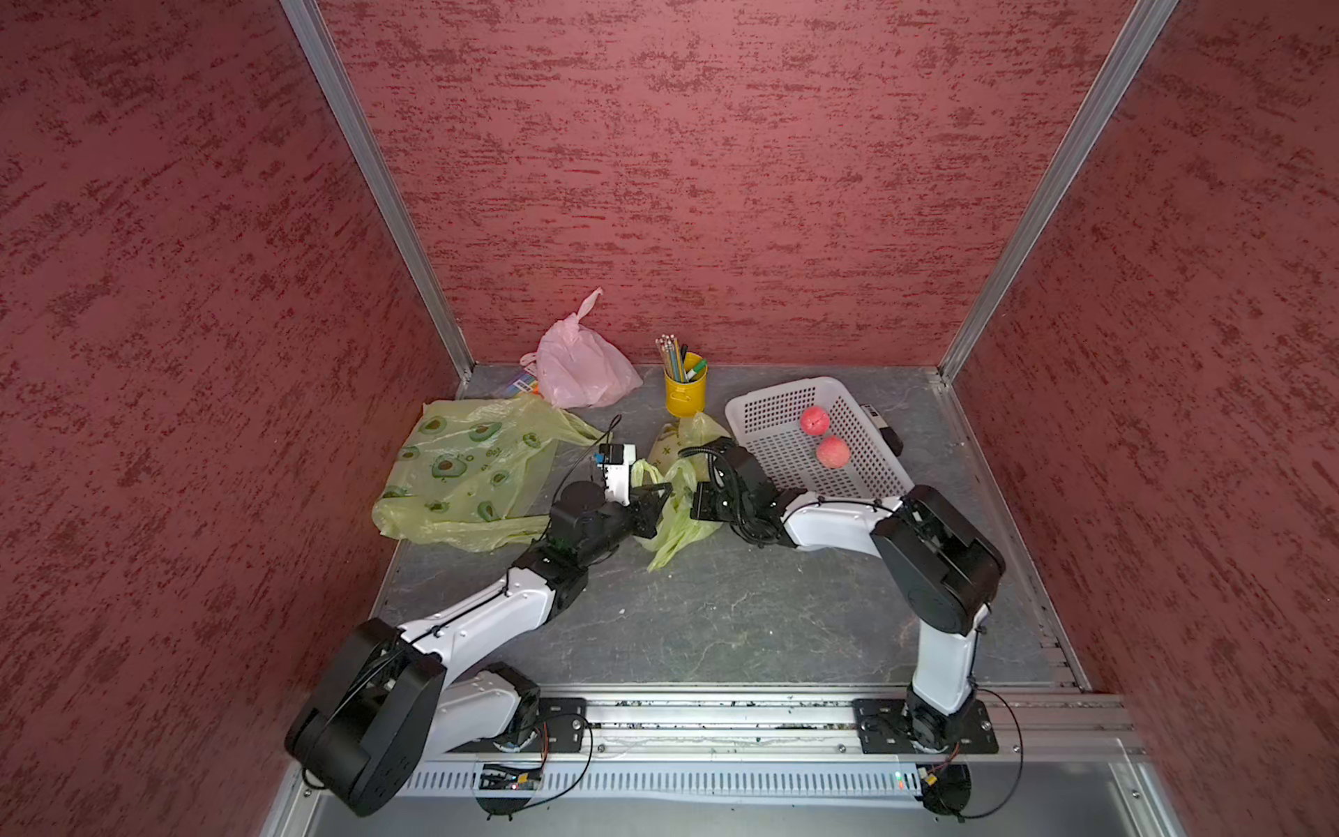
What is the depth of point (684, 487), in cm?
89.4
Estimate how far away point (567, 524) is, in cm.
62.8
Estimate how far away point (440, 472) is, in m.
0.996
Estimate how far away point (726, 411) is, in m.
1.016
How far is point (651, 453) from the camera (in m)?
0.975
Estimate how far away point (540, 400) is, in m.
1.044
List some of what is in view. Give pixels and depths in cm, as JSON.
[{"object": "pencils in cup", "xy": [683, 365], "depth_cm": 110.1}]
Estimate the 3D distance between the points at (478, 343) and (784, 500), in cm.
84.9
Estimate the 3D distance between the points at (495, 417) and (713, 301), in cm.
52.7
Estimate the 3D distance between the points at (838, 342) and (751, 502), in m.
0.600
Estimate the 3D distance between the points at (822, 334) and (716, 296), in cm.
27.4
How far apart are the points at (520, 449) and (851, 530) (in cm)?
69.5
